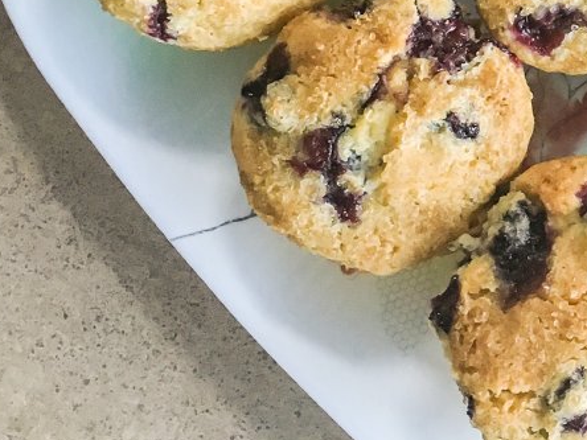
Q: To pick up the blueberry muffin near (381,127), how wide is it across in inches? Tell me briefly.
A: It's about 2.7 inches across.
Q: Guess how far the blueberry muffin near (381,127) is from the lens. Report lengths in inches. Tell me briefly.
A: The camera is 12.9 inches from the blueberry muffin near (381,127).
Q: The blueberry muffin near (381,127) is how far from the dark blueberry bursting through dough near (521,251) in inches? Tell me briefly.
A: About 1.6 inches.
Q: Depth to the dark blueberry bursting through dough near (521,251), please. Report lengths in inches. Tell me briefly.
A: I'd say 12.8 inches.
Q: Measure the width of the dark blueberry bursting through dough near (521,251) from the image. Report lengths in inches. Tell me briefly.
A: Roughly 0.5 inches.
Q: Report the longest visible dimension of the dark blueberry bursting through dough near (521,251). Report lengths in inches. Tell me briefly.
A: Around 0.9 inches, longest side.
